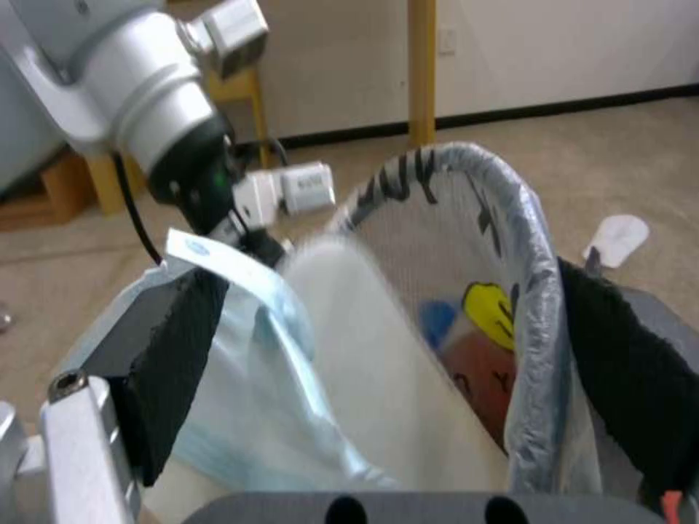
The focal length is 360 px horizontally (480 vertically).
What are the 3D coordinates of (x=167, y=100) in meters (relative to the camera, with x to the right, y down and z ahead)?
(-0.120, -0.081, 0.233)

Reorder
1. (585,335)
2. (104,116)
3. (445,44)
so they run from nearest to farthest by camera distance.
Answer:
(585,335) → (104,116) → (445,44)

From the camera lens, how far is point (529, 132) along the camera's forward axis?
1.746m

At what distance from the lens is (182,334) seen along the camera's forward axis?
92 mm

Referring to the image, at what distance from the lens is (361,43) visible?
5.737 feet

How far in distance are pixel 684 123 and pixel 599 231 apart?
42.17 inches

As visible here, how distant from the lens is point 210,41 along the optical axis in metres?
0.267

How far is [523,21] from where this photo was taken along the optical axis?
176.1cm

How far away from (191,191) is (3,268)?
1.506 m

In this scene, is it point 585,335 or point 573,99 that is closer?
point 585,335

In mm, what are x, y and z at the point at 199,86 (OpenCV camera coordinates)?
(-107, -95, 253)

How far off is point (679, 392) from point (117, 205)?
1.783 m

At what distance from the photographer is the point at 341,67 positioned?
1786 millimetres

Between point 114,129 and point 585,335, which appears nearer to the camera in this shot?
point 585,335

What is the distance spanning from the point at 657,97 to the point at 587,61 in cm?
44.0

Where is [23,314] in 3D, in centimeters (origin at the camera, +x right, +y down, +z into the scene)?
(-96.0, 11.3, 104.1)

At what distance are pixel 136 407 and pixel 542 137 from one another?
6.322ft

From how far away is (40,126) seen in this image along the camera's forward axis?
28.0 centimetres

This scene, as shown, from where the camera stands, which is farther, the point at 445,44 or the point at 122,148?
the point at 445,44

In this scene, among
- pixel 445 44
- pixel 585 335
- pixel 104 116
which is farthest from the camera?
pixel 445 44

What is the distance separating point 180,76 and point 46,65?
81 mm

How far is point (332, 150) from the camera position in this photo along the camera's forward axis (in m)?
1.830

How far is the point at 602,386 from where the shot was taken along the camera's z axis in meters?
0.091
